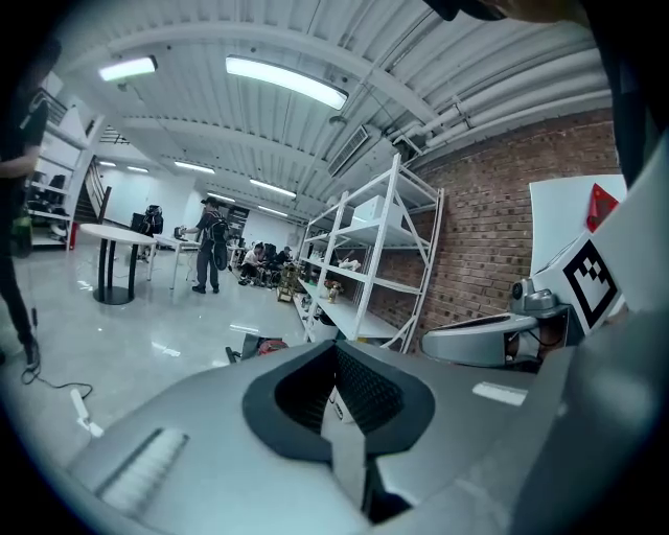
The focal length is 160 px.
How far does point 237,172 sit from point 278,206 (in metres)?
1.78

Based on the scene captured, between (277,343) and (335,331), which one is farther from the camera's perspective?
(335,331)

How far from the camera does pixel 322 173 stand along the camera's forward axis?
126.33 inches

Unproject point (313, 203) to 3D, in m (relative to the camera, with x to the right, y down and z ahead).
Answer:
(-0.682, -2.005, 4.940)

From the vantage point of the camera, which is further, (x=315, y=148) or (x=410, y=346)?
(x=315, y=148)

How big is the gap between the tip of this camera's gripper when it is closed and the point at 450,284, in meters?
1.38

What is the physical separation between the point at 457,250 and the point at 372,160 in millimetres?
1603

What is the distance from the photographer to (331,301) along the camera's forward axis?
5.768 feet

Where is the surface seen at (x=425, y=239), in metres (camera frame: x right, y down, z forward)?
(0.912, -0.247, 1.433)

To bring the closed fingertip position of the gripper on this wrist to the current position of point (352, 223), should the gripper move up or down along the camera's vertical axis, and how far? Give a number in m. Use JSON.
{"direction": "up", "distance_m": 0.491}

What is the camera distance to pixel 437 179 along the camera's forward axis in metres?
1.40

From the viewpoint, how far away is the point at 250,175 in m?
3.83

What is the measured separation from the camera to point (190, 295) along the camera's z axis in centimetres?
194.4

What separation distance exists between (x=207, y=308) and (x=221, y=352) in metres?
0.99

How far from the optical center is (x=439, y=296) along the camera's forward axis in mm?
1173

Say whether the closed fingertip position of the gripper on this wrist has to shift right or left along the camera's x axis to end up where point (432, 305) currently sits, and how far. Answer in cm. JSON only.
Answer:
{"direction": "right", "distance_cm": 83.6}

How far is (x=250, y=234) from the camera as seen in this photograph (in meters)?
5.05

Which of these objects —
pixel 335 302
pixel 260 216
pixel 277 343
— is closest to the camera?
pixel 277 343

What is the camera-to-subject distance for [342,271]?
1.44 metres

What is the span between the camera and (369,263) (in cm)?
211.0

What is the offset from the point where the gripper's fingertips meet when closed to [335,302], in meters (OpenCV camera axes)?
(0.004, 0.411, 1.792)

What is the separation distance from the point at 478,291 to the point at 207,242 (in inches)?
134.55

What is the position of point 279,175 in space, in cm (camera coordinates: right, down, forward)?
(-138.8, -229.3, 361.5)

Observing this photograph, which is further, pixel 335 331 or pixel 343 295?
pixel 343 295

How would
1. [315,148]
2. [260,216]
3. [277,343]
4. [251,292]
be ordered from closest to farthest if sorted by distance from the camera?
[277,343] < [315,148] < [251,292] < [260,216]

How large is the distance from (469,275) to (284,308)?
9.269 feet

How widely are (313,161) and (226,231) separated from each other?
1919 mm
